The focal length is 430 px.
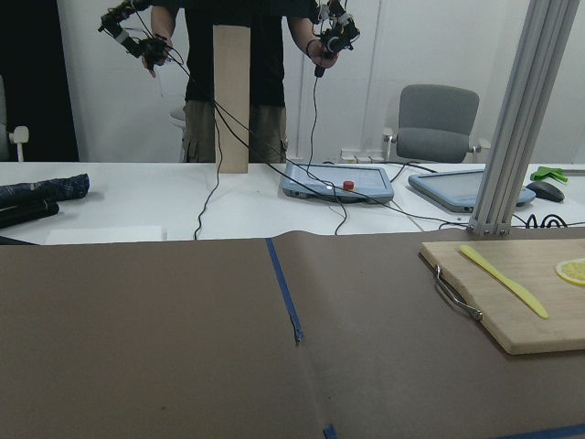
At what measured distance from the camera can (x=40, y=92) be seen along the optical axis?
6.695ft

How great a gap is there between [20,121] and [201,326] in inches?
81.85

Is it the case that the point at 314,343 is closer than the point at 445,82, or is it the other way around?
the point at 314,343

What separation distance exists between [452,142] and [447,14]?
765 mm

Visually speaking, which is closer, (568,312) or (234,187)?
(568,312)

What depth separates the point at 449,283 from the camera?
0.598 m

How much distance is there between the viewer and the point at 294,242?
2.234 feet

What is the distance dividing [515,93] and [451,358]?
0.398m

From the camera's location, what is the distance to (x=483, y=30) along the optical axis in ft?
8.436

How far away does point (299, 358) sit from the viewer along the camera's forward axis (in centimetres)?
45.4

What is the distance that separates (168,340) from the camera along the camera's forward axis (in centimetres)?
46.4

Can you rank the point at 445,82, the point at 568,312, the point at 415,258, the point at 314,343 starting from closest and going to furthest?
the point at 314,343 → the point at 568,312 → the point at 415,258 → the point at 445,82

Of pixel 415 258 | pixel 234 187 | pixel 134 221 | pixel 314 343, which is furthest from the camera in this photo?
pixel 234 187

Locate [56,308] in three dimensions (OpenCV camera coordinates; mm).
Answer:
(-279, 102, 499)

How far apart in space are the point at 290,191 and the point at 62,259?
61.9cm

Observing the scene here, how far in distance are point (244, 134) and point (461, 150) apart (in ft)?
5.315

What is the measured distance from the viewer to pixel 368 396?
1.360ft

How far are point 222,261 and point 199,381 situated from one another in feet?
0.742

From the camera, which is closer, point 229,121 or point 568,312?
point 568,312

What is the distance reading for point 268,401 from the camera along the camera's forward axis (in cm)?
40.2

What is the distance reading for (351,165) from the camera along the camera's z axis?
1.290 m

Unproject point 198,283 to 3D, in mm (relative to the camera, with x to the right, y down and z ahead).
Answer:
(-125, 82, 563)

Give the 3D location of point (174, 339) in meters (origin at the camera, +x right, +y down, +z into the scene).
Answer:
(-0.130, 0.129, 0.466)
